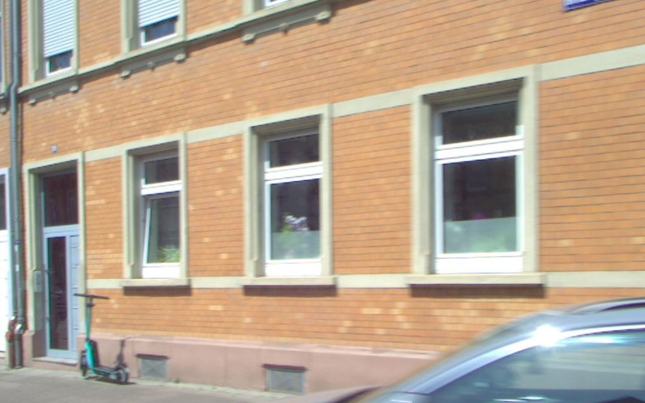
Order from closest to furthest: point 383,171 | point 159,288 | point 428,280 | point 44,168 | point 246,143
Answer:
point 428,280 < point 383,171 < point 246,143 < point 159,288 < point 44,168

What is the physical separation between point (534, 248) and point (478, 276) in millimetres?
727

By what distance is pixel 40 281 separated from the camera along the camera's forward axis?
1093 centimetres

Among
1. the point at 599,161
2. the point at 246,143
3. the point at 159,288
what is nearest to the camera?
the point at 599,161

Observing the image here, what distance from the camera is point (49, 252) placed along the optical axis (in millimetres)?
11049

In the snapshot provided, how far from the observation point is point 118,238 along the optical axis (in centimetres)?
982

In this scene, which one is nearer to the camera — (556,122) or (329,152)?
(556,122)

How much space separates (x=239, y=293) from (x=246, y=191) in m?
1.30

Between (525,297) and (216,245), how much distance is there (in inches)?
165

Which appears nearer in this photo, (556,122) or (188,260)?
(556,122)

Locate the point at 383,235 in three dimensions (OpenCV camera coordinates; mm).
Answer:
(695, 381, 7333)

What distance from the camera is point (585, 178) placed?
20.4 feet

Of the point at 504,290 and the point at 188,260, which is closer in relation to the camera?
the point at 504,290

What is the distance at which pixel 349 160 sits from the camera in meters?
7.64

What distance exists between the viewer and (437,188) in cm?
724

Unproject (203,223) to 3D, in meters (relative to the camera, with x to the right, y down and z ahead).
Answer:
(-1.65, 0.29, 8.84)

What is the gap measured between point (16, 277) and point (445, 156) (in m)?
7.97

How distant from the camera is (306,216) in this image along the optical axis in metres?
8.75

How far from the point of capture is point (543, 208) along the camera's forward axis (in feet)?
21.0

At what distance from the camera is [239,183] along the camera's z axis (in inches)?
336

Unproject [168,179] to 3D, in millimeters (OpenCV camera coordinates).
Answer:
(-2435, -335, 10125)

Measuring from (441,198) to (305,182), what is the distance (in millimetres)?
1876

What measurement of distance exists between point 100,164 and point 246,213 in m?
3.15
